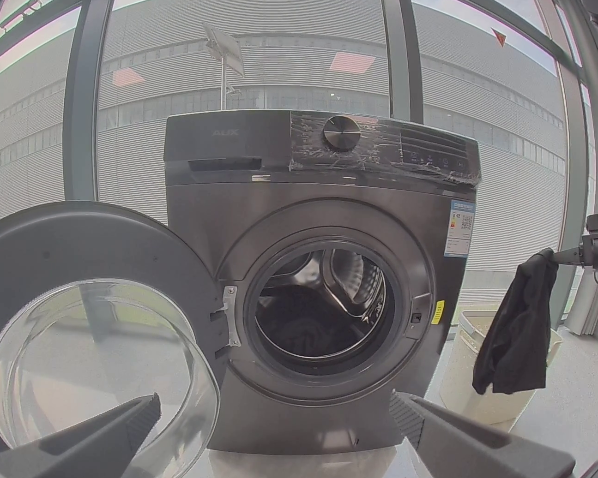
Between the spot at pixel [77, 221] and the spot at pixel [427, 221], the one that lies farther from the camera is the spot at pixel [427, 221].
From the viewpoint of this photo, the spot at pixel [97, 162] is 0.93 metres away.
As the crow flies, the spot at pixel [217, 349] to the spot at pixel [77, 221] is 0.30 metres.
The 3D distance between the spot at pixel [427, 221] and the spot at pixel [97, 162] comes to 1.37 metres.
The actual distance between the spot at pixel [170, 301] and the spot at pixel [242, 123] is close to 0.30 metres.
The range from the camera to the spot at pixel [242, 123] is 0.38 metres.
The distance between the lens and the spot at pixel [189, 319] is 0.32 metres.
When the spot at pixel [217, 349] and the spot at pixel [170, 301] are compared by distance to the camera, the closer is the spot at pixel [170, 301].
